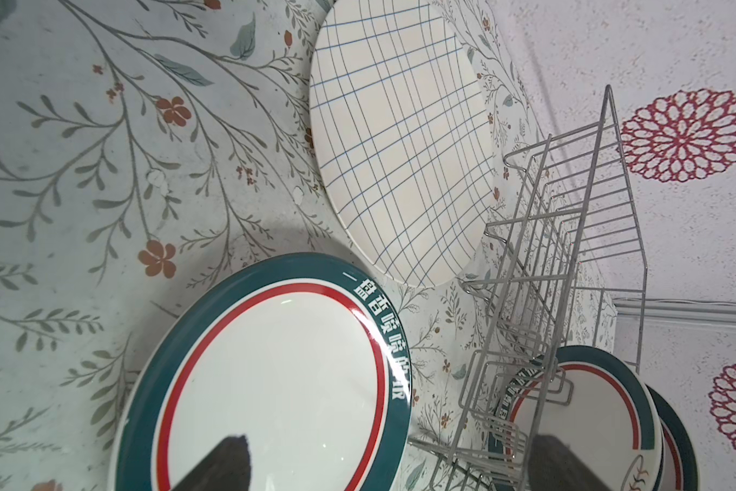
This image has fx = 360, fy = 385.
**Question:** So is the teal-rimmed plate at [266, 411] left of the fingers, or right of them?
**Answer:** Left

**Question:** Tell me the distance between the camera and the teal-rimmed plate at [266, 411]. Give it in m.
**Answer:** 0.225 metres

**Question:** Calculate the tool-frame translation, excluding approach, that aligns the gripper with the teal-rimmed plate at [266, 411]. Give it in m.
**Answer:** Left: 0.074 metres and down: 0.097 metres

